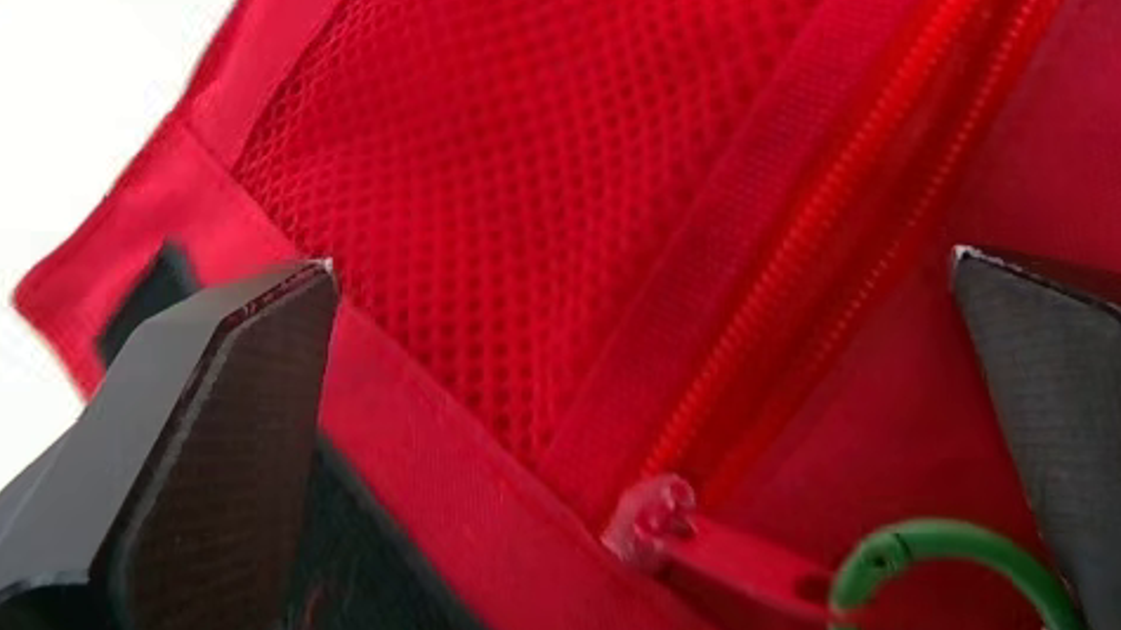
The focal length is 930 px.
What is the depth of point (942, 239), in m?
0.099
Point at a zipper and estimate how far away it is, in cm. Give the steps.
Location: (860, 222)
Endpoints: (904, 24), (1010, 86)
Size in pixels = √((1010 − 904)² + (86 − 24)²) = 123 px
Real size ≈ 1.3 cm
Distance from the camera = focal length × real size ÷ size in pixels = 930 × 1.3 ÷ 123 = 9.8 cm
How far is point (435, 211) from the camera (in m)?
0.137
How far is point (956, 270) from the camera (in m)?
0.097
